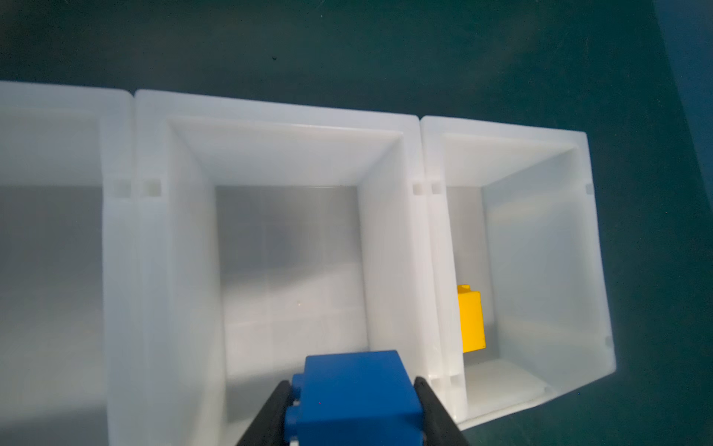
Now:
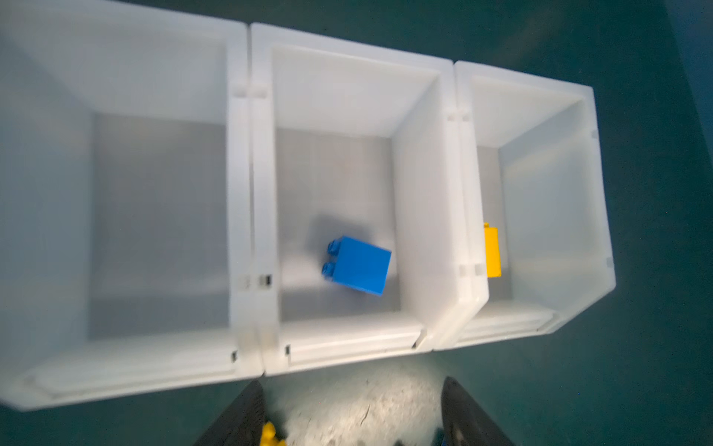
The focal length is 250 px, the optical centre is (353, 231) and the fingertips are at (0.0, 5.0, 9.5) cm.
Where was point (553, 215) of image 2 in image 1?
[544, 276]
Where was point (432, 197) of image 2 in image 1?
[399, 281]
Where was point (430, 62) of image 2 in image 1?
[390, 120]
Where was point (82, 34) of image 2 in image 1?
out of view
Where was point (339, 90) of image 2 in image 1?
[279, 153]
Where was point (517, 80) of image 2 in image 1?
[497, 133]
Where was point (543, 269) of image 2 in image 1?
[534, 332]
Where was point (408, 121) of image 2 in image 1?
[373, 175]
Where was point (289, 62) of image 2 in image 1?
[200, 133]
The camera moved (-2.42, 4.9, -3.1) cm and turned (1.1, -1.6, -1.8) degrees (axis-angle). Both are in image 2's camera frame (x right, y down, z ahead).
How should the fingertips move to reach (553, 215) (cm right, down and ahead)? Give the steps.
Match in image 1: (544, 276)
Lens distortion: small
With the camera's turn undone = (544, 276) rotated by (-1.1, 1.6, 1.8) degrees = (554, 288)
Shift in y = 288 − 215 = 73 px
Pixels from centre = 288 − 231 = 57 px
Depth = (focal length × move down − pixels from centre × move ahead) / shift = (250 × 4.9 − 57 × (-3.1)) / 73 = (1225 − (-176.7)) / 73 = 1401.7 / 73 = 19.2 cm
Right of the camera = (x − centre x) × depth / focal length = (553 − 353) × 19.2 / 250 = 15.4 cm
Down from the camera = (y − centre y) × depth / focal length = (215 − 231) × 19.2 / 250 = -1.2 cm
Offset = (right, down, depth) − fingertips = (15.4, -1.2, 19.2) − (0.0, 5.0, 9.5) = (15.4, -6.2, 9.7) cm
If I closed now, would that point be between the fingertips? no
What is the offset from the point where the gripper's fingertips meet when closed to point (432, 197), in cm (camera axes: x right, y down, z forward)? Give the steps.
Match in image 1: (399, 281)
Lens distortion: small
With the camera's turn undone = (399, 281) rotated by (-1.1, 1.6, 1.8) degrees = (405, 288)
Shift in y = 288 − 197 = 91 px
Pixels from centre = 288 − 231 = 57 px
Depth = (focal length × move down − pixels from centre × move ahead) / shift = (250 × 4.9 − 57 × (-3.1)) / 91 = (1225 − (-176.7)) / 91 = 1401.7 / 91 = 15.4 cm
Right of the camera = (x − centre x) × depth / focal length = (432 − 353) × 15.4 / 250 = 4.9 cm
Down from the camera = (y − centre y) × depth / focal length = (197 − 231) × 15.4 / 250 = -2.1 cm
Offset = (right, down, depth) − fingertips = (4.9, -2.1, 15.4) − (0.0, 5.0, 9.5) = (4.9, -7.1, 5.9) cm
If I closed now, would that point be between the fingertips? no
